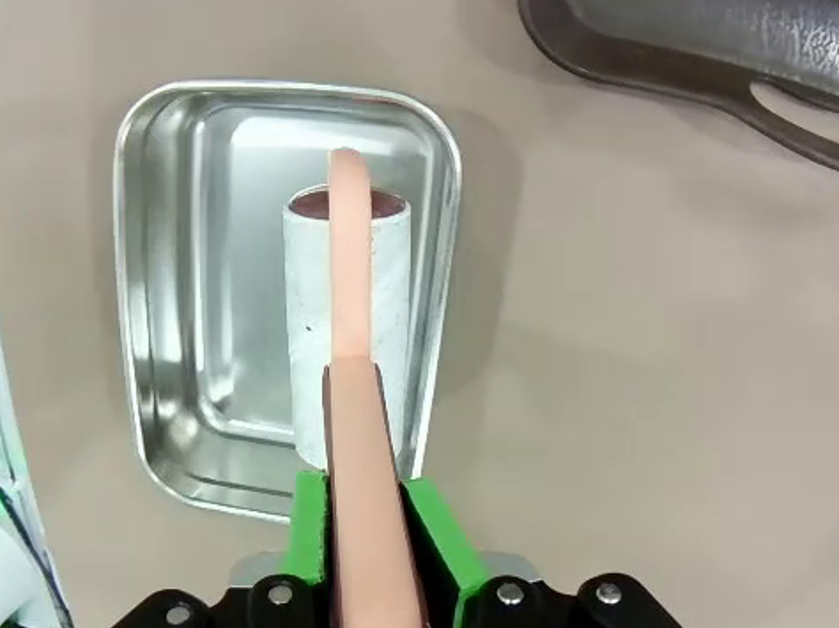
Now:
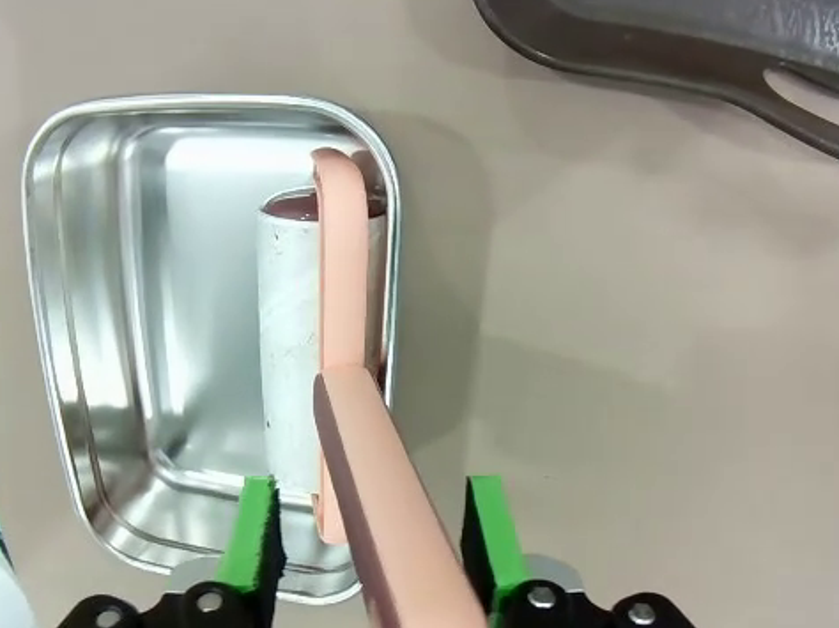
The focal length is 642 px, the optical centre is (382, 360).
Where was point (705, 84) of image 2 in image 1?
[703, 95]
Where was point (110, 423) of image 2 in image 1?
[167, 374]
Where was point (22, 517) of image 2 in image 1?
[56, 471]
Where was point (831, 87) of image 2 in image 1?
[806, 99]
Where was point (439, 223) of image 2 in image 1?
[474, 202]
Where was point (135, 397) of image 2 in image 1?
[190, 352]
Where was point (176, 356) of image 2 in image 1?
[228, 315]
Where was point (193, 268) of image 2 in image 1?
[251, 234]
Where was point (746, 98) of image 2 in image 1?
[734, 107]
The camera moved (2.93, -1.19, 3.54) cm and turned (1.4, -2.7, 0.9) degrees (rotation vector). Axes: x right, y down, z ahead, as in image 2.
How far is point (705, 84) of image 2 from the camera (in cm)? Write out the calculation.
Same point in image 1: (703, 95)
Lens distortion: too large to triangulate
Depth ≈ 16.6 cm
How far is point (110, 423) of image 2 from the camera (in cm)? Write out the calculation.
Same point in image 1: (167, 374)
Lens distortion: too large to triangulate
Depth ≈ 25.4 cm
